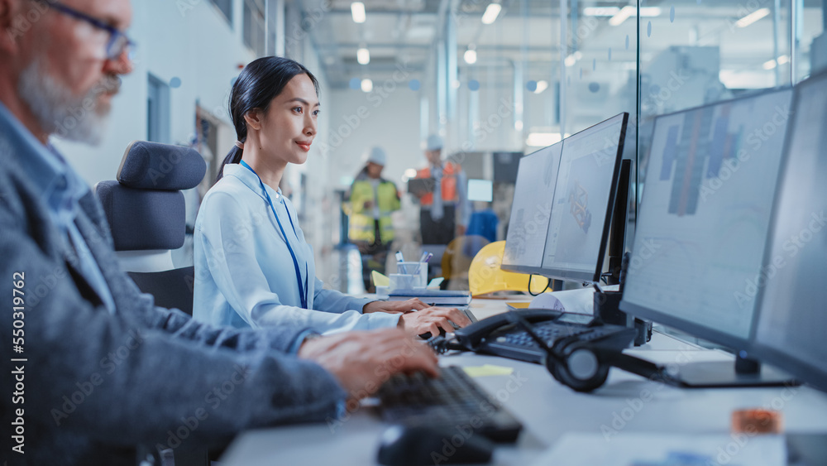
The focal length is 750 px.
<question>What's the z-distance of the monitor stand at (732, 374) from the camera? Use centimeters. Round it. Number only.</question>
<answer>104</answer>
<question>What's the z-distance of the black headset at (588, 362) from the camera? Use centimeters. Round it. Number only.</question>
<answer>97</answer>
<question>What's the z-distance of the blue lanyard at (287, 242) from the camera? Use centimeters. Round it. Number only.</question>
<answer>167</answer>
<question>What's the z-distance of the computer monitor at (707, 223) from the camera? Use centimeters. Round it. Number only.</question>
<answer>99</answer>
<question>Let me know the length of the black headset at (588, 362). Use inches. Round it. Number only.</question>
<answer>9</answer>
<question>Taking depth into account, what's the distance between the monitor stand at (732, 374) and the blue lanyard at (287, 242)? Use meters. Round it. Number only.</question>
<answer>0.97</answer>
